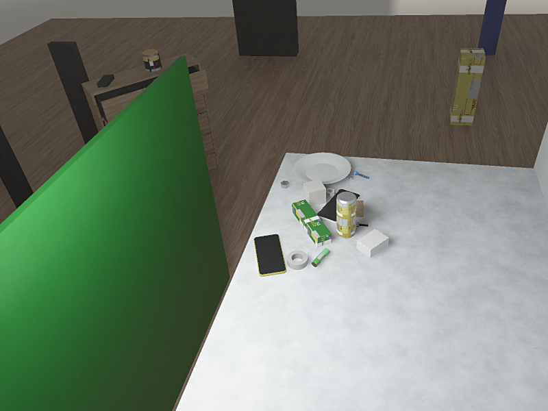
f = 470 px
Question: Tell me the distance from the viewpoint to the battery at (320, 257). Measure in feet. Spell it out.
Answer: four feet

Question: How far away does the box at (372, 243) sit from the point where this was shot in feet? Spell it out.
Answer: four feet

Question: Is distance camera to the point at (276, 253) smaller than 10 feet? Write 1 for yes and 0 for no.
Answer: 1

Question: If I'm looking through this camera, how far away is the plate at (322, 168) in feet? Spell it out.
Answer: five feet

Question: If I'm looking through this camera, how far away is the point at (77, 283) in feet? Spell it out.
Answer: four feet

Question: How far away from the viewer does the point at (331, 162) sit in feet? Spell it out.
Answer: five feet

Question: Estimate how far from the lens the point at (306, 155) is. Measure in feet. Spell it out.
Answer: five feet

Question: Estimate depth: the point at (268, 172). Measure in feet. Spell it out.
Answer: ten feet

